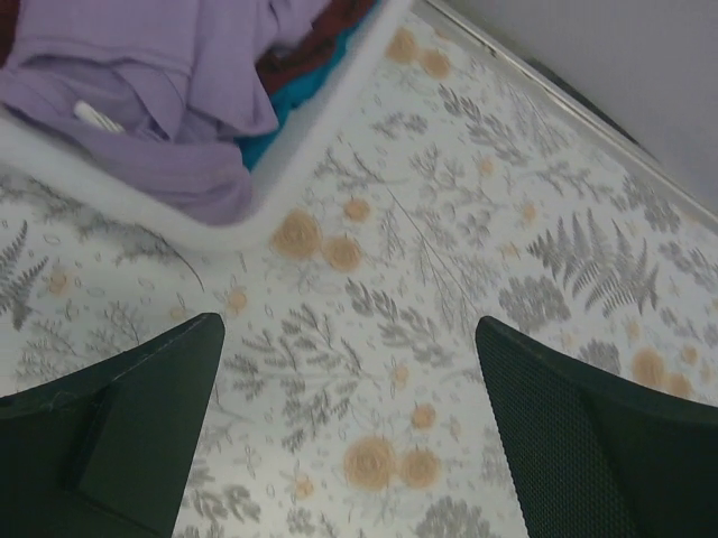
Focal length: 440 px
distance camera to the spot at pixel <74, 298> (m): 0.29
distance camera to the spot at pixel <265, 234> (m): 0.23
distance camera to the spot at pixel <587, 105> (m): 0.46
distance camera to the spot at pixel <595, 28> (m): 0.39
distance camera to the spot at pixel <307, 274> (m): 0.34
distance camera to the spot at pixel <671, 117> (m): 0.43
